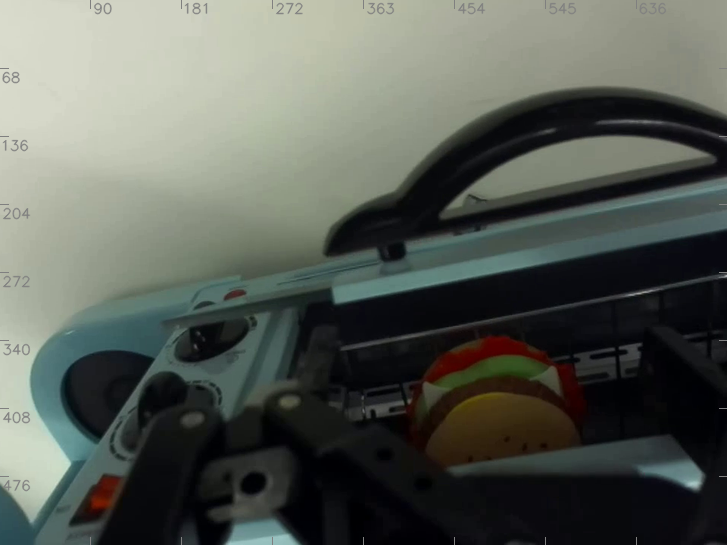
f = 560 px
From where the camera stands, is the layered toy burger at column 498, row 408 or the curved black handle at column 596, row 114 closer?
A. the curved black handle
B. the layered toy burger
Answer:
A
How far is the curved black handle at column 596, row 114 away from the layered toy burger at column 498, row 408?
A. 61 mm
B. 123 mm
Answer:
B
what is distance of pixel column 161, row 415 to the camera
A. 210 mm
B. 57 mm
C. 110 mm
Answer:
C
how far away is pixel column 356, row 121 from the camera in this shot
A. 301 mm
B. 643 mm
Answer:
A
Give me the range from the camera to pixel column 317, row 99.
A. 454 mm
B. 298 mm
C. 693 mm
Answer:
B
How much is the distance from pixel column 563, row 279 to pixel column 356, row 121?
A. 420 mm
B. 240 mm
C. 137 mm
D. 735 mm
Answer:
C
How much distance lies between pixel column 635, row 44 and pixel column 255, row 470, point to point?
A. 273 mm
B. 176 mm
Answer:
A
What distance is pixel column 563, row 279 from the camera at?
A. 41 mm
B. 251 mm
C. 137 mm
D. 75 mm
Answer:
B
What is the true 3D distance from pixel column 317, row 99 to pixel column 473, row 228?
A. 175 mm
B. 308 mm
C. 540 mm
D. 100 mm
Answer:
A
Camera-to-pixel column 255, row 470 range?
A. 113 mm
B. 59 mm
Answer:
A
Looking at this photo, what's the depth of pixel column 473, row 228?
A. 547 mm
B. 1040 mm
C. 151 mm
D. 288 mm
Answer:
C
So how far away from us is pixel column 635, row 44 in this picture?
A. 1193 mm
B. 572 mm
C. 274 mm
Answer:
C
